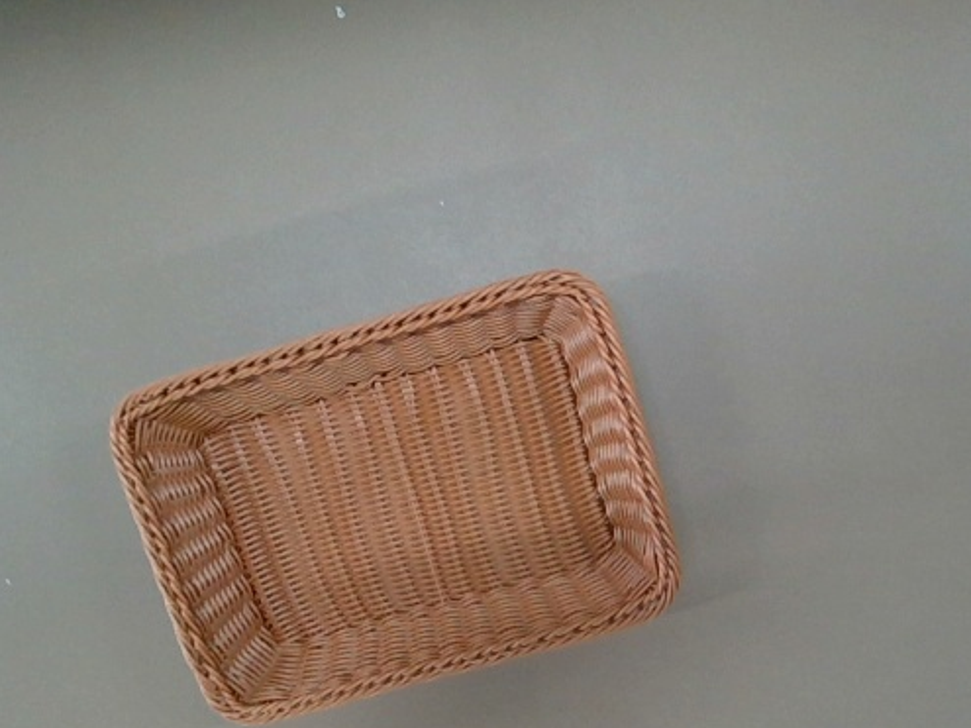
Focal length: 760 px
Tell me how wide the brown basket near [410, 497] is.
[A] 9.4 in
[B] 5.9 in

A

